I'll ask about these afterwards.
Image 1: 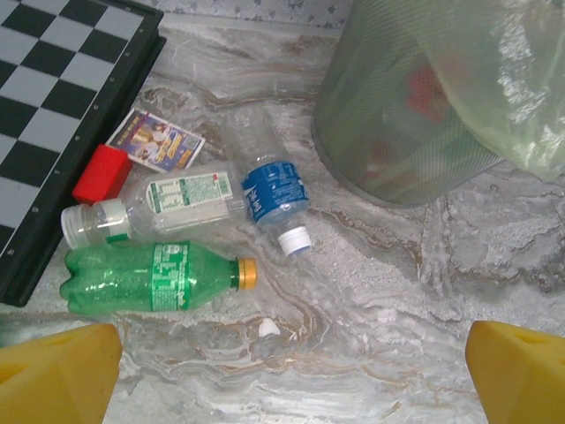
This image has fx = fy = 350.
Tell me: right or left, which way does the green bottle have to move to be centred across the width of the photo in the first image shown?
Right.

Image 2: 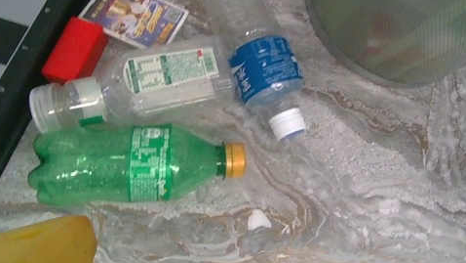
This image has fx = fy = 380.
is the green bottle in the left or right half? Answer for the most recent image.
Left.

